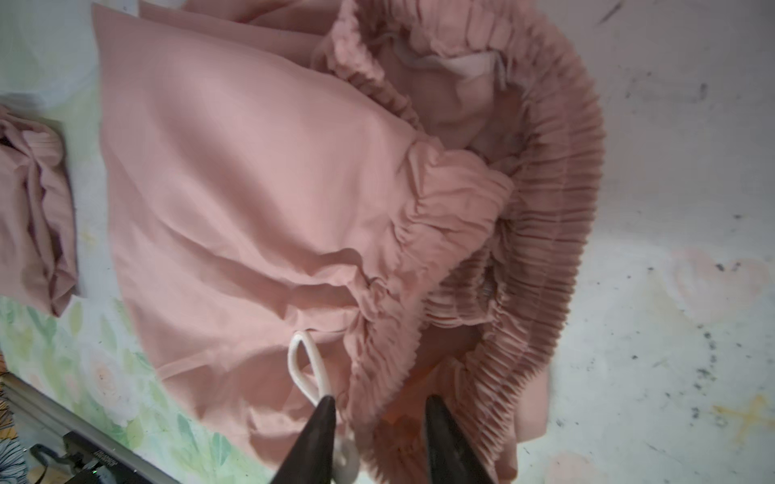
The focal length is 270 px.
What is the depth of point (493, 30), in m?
0.094
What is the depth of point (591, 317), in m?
0.145
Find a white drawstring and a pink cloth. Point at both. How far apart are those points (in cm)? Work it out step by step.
White drawstring: at (345, 451), depth ≈ 9.4 cm
Pink cloth: at (353, 180), depth ≈ 10.2 cm
Offset across the image ≈ 9.0 cm
Depth offset = 10.2 − 9.4 = 0.8 cm
Total distance = √(offset across the image² + depth offset²) = √(9.0² + 0.8²) = 9.0 cm
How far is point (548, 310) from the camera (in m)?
0.102
